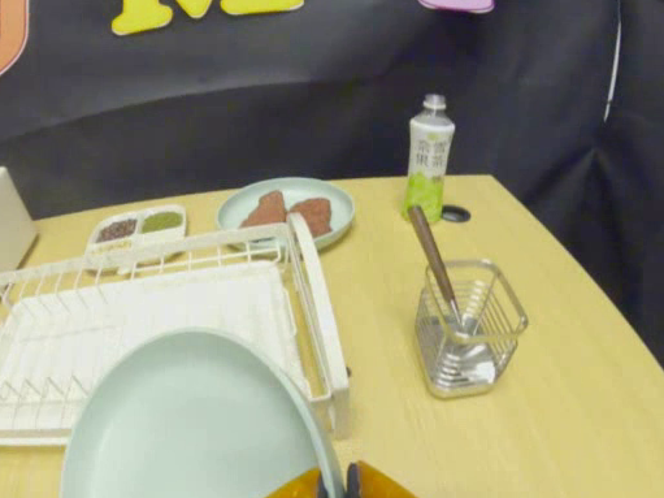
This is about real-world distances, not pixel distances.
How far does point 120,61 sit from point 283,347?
65.7 centimetres

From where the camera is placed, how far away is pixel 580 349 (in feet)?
1.295

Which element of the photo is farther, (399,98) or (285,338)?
(399,98)

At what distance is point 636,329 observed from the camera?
77.6 centimetres

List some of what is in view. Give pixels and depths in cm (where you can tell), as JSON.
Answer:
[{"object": "pale mint plate", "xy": [176, 451]}, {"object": "small wire basket", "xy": [471, 333]}, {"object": "green-and-white bottle", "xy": [428, 160], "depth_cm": 54.9}, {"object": "wooden table", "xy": [591, 437], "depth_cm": 29.3}, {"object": "brown handle", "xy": [434, 267], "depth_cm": 36.5}, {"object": "white wire dish rack", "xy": [47, 346]}]

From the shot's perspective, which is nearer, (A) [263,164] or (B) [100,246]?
(B) [100,246]

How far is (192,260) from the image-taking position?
52.5cm

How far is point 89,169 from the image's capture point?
733 millimetres

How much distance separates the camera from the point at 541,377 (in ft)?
1.203

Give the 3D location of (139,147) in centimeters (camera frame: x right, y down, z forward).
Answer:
(-37.0, -23.7, 73.2)

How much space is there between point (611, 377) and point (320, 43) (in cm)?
73.4

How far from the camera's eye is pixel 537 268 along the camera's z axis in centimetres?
52.4

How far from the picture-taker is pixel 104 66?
61.8 cm

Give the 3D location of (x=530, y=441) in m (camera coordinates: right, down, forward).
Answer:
(0.178, 0.190, 0.302)

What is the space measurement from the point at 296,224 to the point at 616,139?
0.826 metres

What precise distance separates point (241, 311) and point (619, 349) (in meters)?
0.442

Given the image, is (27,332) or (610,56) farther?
(610,56)

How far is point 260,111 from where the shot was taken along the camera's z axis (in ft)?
2.415
